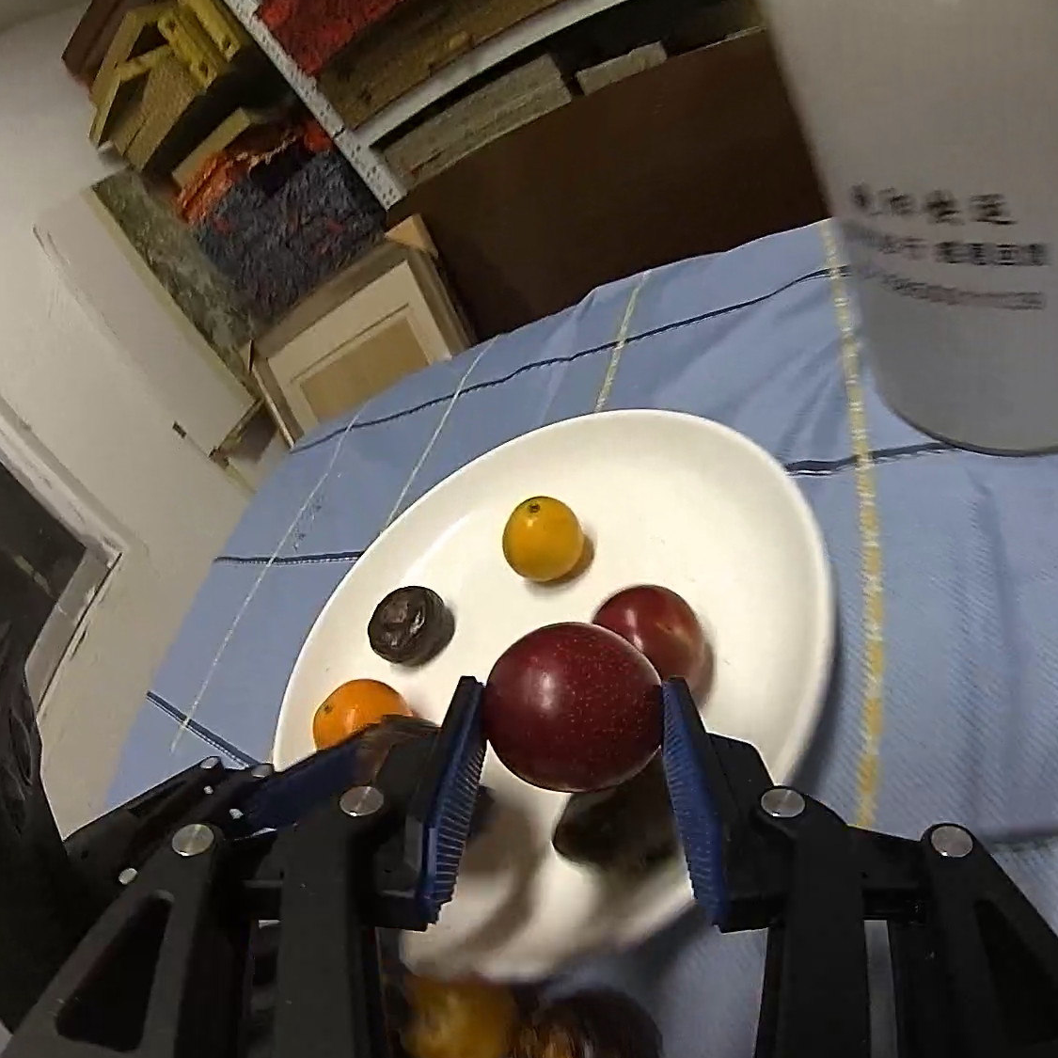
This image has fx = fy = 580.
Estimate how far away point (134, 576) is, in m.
1.074
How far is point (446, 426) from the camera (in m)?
0.449
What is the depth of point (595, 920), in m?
0.146
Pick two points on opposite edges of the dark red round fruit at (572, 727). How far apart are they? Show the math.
True size ≈ 3.5 cm
Edges: (572, 623), (572, 791)
Size in the image = 791 − 623 = 168 px
